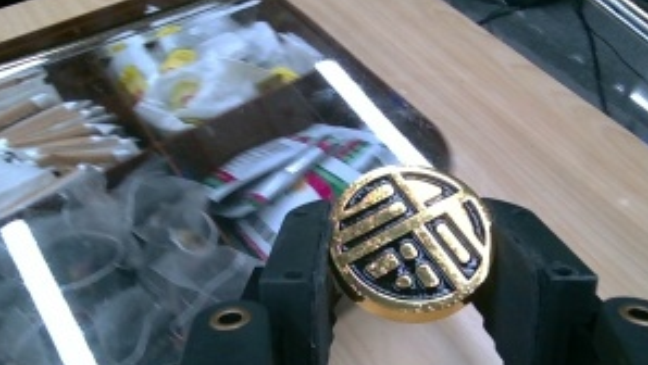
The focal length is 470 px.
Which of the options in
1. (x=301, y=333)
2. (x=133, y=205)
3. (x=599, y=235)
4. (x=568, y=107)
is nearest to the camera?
(x=301, y=333)

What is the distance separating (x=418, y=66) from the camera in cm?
38.9

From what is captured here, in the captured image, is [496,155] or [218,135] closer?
[218,135]

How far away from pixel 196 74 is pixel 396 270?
253 millimetres

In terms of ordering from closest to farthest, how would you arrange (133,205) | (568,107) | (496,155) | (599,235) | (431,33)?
(133,205)
(599,235)
(496,155)
(568,107)
(431,33)

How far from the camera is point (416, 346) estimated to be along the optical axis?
250 mm

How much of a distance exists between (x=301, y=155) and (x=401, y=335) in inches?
4.50

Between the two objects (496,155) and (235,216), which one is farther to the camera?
(496,155)

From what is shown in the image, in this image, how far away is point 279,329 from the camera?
72mm

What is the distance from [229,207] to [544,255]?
199mm

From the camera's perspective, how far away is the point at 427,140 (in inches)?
10.39

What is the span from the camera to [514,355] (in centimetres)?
7.7

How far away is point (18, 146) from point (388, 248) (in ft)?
0.880

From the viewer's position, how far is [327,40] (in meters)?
0.317

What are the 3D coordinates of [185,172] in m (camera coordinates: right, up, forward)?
(-0.074, 0.005, 0.265)

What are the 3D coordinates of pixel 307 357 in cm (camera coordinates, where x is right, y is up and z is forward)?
(-0.2, -2.7, 7.2)

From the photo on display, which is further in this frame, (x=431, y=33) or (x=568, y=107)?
(x=431, y=33)

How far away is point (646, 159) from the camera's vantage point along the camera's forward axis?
1.060 ft

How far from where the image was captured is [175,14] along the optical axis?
35.6cm

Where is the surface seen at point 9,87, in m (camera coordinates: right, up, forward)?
(-0.193, 0.058, 0.312)

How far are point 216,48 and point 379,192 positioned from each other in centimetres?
25.6

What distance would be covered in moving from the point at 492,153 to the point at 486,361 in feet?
0.494

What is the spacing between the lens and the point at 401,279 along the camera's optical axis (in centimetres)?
8.6
